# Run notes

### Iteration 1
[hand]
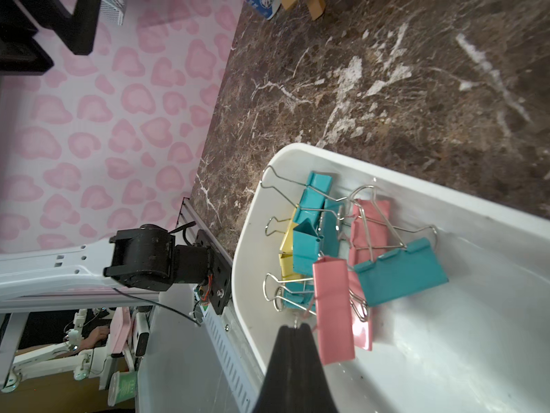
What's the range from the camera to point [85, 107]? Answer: 56 cm

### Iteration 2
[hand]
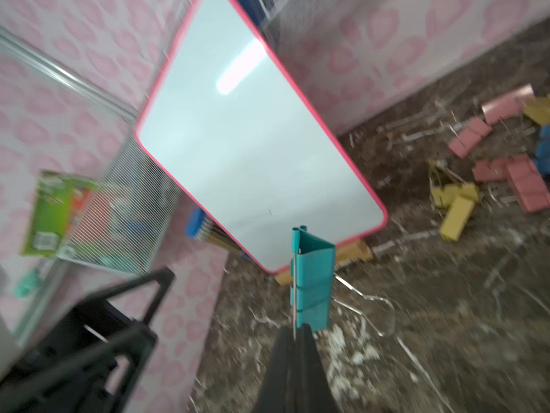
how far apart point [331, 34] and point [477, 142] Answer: 31 cm
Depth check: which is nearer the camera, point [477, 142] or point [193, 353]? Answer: point [477, 142]
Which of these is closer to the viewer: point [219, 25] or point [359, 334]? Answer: point [219, 25]

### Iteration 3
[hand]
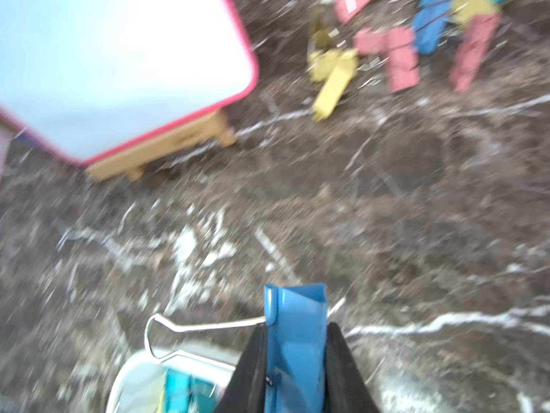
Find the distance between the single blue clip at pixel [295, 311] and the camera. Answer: 8 cm

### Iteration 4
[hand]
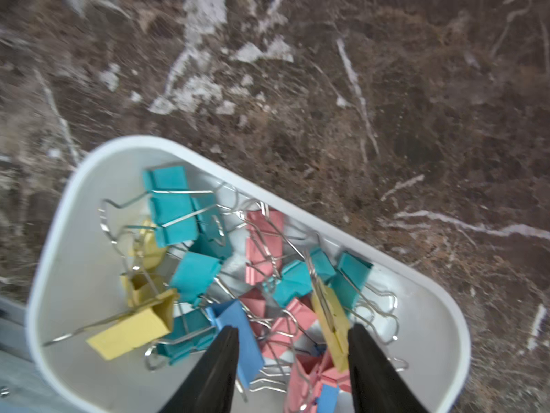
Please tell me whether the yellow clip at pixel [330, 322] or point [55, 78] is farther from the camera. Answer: point [55, 78]
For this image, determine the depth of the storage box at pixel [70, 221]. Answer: 14 cm
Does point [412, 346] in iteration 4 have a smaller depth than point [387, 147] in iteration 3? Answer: yes

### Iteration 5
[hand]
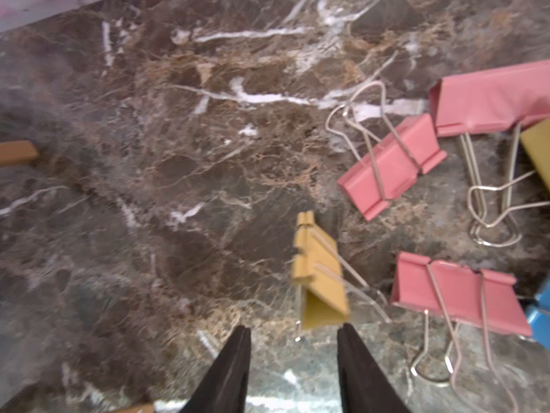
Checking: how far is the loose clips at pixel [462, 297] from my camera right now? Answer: 10 cm
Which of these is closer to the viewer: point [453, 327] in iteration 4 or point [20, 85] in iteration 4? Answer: point [453, 327] in iteration 4
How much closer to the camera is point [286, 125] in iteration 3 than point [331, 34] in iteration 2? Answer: 15 cm
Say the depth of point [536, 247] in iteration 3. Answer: 18 cm
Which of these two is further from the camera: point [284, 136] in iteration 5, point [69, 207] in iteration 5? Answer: point [69, 207] in iteration 5
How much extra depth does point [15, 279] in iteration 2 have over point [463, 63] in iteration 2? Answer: 16 cm
